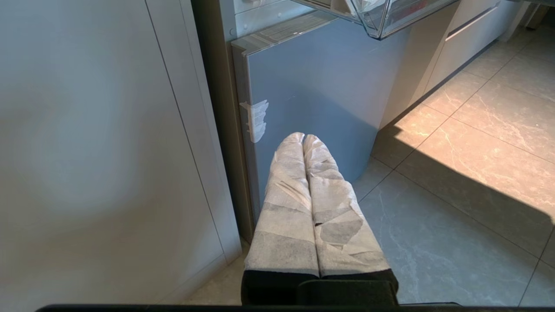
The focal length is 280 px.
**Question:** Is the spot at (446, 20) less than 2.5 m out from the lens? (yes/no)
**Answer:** yes

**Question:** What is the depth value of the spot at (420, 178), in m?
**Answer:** Maybe 1.271 m.

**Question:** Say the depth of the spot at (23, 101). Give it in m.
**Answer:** The spot at (23, 101) sits about 0.326 m away.

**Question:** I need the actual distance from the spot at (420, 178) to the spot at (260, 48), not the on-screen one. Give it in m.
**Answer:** I'd say 1.094 m.

